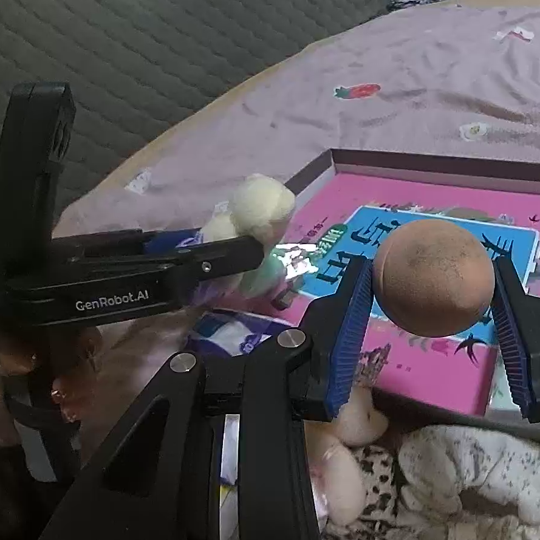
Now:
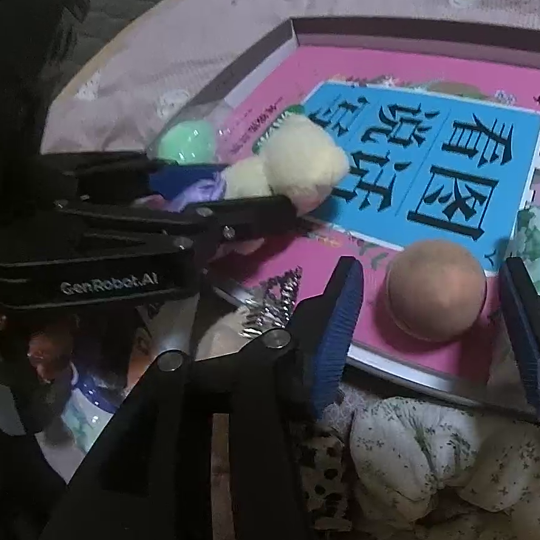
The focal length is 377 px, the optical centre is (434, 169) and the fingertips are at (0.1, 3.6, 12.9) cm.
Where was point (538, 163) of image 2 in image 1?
[532, 268]
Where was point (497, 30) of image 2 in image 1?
[500, 164]
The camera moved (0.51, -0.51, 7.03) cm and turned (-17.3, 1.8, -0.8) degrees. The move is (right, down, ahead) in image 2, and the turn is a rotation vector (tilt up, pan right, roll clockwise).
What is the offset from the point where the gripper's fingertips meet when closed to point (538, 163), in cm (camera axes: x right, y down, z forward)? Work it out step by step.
In image 1: (532, 268)
Lens distortion: too large to triangulate
Estimated depth ≈ 19.9 cm
Right of the camera ≈ 5.7 cm
Down from the camera ≈ -0.3 cm
Offset = (right, down, depth) - fingertips = (5.7, -0.3, 19.9) - (0.1, 3.6, 12.9) = (5.6, -3.9, 7.0) cm
Between the fingers? no
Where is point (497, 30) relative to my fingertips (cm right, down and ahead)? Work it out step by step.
In image 1: (500, 164)
Lens distortion: too large to triangulate
Estimated depth ≈ 25.3 cm
Right of the camera ≈ 4.5 cm
Down from the camera ≈ -9.9 cm
Offset = (right, down, depth) - fingertips = (4.5, -9.9, 25.3) - (0.1, 3.6, 12.9) = (4.4, -13.5, 12.4) cm
Between the fingers? no
